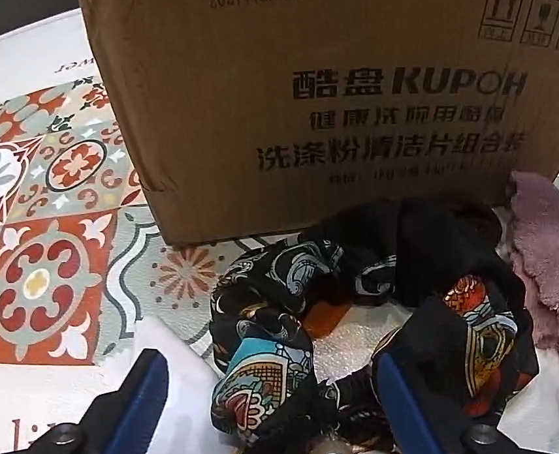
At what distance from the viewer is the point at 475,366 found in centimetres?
11.2

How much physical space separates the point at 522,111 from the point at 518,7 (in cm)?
5.6

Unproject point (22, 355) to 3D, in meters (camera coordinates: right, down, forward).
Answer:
(-0.135, 0.065, 0.171)

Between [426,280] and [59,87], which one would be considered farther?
[59,87]

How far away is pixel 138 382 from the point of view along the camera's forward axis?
9.2 cm

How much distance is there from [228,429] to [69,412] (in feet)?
0.301

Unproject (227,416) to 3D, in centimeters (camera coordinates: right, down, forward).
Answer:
(-1.6, 5.8, 11.2)

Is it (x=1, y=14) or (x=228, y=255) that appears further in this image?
(x=1, y=14)

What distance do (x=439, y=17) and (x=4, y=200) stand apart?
29.4 cm

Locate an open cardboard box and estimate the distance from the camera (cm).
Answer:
(343, 71), 13.7 cm

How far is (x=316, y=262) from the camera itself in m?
0.152

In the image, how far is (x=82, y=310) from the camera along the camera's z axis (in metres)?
0.188

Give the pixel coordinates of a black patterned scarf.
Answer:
[277,364]

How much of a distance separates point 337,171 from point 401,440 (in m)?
0.120

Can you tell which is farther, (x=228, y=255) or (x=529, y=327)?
(x=228, y=255)

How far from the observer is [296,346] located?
0.410ft

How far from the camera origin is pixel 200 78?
132 mm

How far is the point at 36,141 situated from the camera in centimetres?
29.0

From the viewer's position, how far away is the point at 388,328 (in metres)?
0.176
